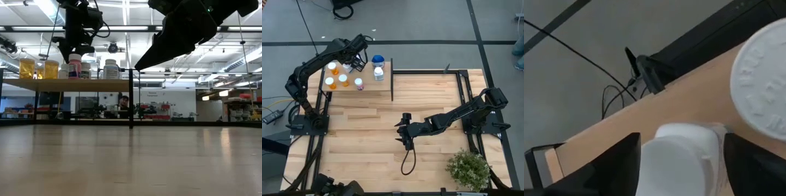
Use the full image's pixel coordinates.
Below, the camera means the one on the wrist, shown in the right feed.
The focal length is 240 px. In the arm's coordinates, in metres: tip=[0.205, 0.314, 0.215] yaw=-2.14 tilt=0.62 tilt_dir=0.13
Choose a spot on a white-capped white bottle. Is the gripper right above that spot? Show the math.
White-capped white bottle: pixel (674, 180)
Going straight down, the gripper lands at: (687, 146)
Gap right in the image ~ -0.004 m
Gap up in the image ~ -0.014 m
Image right, in the arm's axes = (cos(yaw), sin(yaw)) = (cos(-2.14), sin(-2.14)) = (-0.539, -0.842)
Image up, in the arm's axes = (-sin(yaw), cos(yaw)) = (0.842, -0.539)
Move = gap right * image right + gap up * image up = -0.004 * (-0.539, -0.842) + (-0.014) * (0.842, -0.539) = (-0.010, 0.011) m
Goal = tip + move = (0.205, 0.314) + (-0.010, 0.011) = (0.195, 0.325) m
Distance to move = sqrt((-0.010)**2 + 0.011**2) = 0.015 m
Lined up (within 0.02 m)? 0.015 < 0.02, so yes
